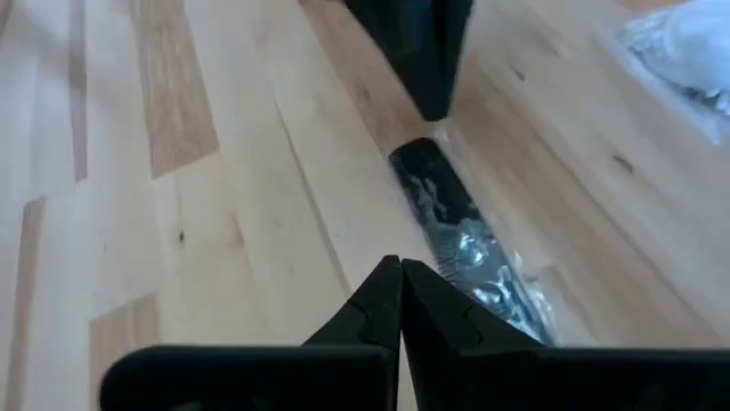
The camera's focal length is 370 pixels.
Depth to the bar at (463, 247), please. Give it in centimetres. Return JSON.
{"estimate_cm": 17.4}

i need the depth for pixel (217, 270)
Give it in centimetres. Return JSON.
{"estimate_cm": 19.2}

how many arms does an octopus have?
An octopus has eight arms.

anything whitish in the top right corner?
Yes, something whitish that looks like crinkled plastic is partly in view there.

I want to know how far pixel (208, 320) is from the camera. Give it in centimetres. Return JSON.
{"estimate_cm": 18.0}

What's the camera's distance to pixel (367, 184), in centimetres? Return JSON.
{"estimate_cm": 19.9}

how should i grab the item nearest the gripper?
Close the jaws across its narrow width near the middle, gripping firmly enough that the slick plastic doesn't slip.

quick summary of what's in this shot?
A gripper's black jaws are over a light wood surface with a long, thin black item in clear plastic, and part of something whitish shows at the upper right.

